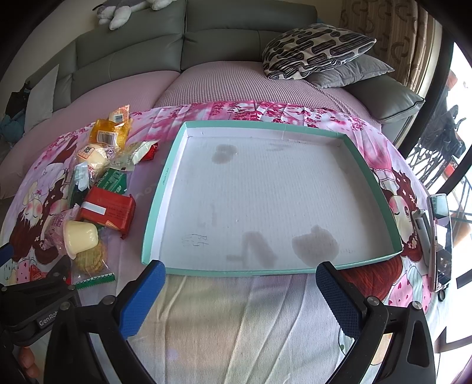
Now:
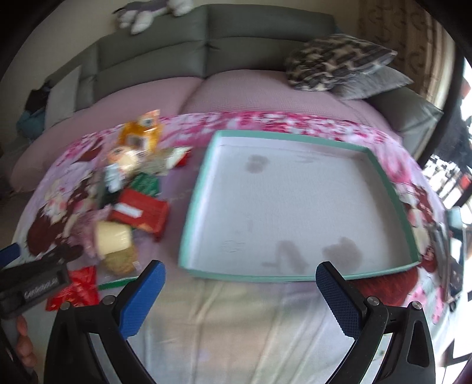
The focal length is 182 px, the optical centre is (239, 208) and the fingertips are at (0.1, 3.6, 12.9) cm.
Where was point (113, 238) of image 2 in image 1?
[81, 238]
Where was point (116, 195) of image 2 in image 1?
[84, 193]
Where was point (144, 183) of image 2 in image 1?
[112, 180]
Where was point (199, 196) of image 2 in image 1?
[163, 190]
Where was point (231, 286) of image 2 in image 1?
[194, 281]
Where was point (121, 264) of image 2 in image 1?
[91, 263]
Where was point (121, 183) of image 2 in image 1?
[90, 181]
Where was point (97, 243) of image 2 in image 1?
[67, 243]
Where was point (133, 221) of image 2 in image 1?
[100, 219]
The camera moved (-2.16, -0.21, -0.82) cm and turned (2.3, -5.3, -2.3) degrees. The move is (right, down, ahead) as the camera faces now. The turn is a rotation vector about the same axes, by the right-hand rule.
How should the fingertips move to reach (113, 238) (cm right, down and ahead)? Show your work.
In image 1: (81, 238)
Lens distortion: too large to triangulate
Depth ~ 15.9 cm
Right of the camera ~ -13.5 cm
Down from the camera ~ 3.3 cm
Offset = (right, down, depth) - fingertips = (-13.5, 3.3, 15.9) - (0.1, 3.6, 12.9) = (-13.6, -0.3, 3.0) cm
Between the fingers? no
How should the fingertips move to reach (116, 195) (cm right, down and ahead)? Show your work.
In image 1: (84, 193)
Lens distortion: too large to triangulate
Depth ~ 20.2 cm
Right of the camera ~ -16.4 cm
Down from the camera ~ -1.8 cm
Offset = (right, down, depth) - fingertips = (-16.4, -1.8, 20.2) - (0.1, 3.6, 12.9) = (-16.5, -5.4, 7.3) cm
Between the fingers? no
